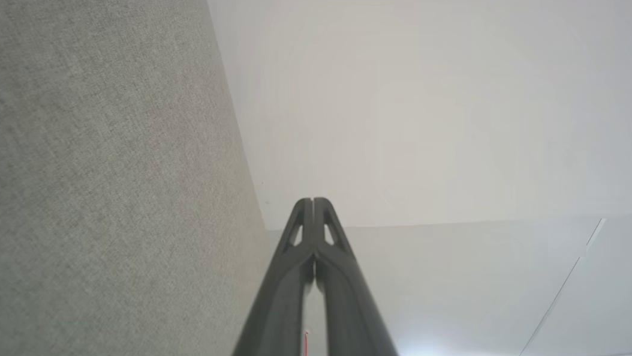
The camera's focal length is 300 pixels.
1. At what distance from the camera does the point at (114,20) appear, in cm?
18.5 cm
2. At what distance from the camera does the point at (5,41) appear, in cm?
12.0 cm
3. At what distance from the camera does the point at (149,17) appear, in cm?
22.4 cm
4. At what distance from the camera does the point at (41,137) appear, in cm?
13.8 cm
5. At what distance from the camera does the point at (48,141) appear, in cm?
14.1 cm
